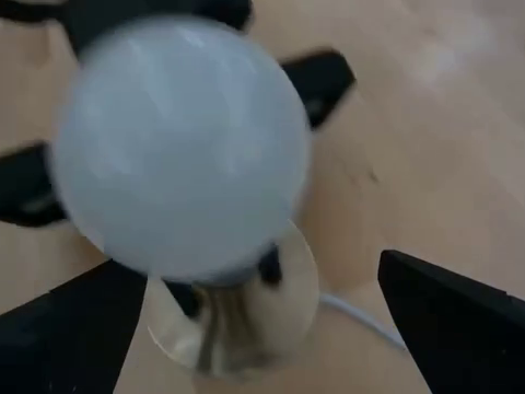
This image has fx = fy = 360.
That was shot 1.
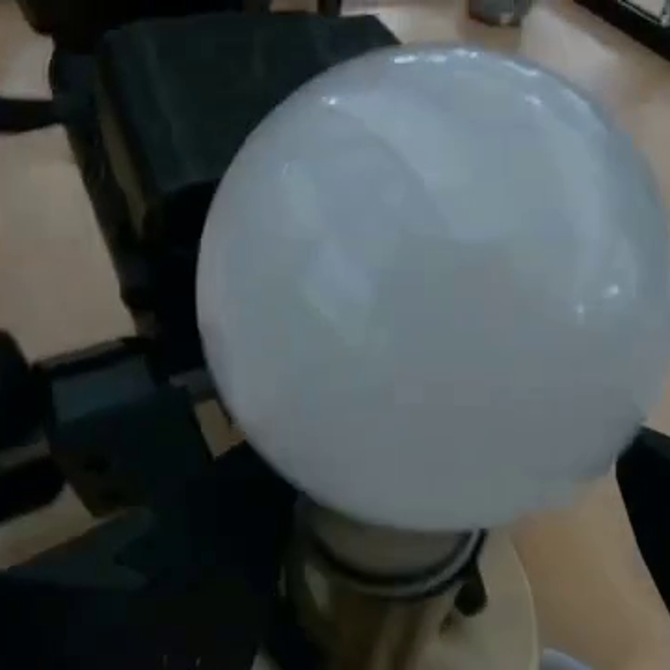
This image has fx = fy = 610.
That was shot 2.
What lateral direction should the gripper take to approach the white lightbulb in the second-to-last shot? left
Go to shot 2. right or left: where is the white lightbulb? right
